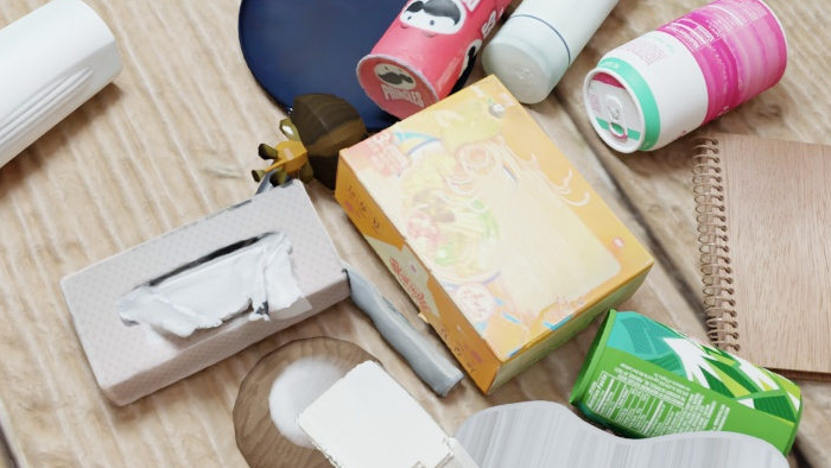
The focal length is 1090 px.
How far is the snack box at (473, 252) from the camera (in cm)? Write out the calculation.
Edge pixels: (408, 117), (572, 337)
Physical size ~ 20.2 cm
Size in the image = sqrt((572 - 408)**2 + (337 - 117)**2) = 274 px
Distance from the camera = focal length * physical size / size in the image = 1090 * 20.2 / 274 = 80.4 cm
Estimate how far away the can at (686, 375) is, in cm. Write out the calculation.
Edge pixels: (587, 355), (793, 445)
Physical size ~ 15.7 cm
Size in the image = sqrt((793 - 587)**2 + (445 - 355)**2) = 225 px
Distance from the camera = focal length * physical size / size in the image = 1090 * 15.7 / 225 = 76.1 cm
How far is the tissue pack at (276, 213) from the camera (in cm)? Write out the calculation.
Edge pixels: (81, 347), (328, 235)
Physical size ~ 18.6 cm
Size in the image = sqrt((328 - 81)**2 + (347 - 235)**2) = 271 px
Distance from the camera = focal length * physical size / size in the image = 1090 * 18.6 / 271 = 74.8 cm
